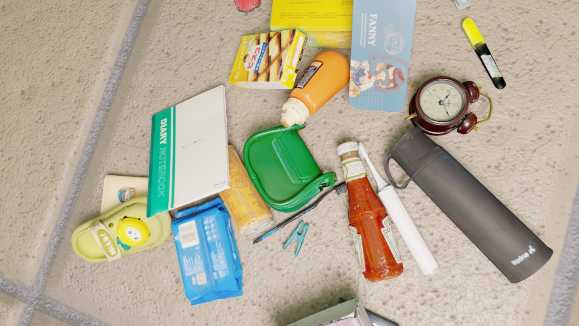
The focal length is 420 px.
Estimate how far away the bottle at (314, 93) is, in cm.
64.3
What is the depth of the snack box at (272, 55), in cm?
67.4
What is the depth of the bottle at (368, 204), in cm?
61.6
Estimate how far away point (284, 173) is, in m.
0.617
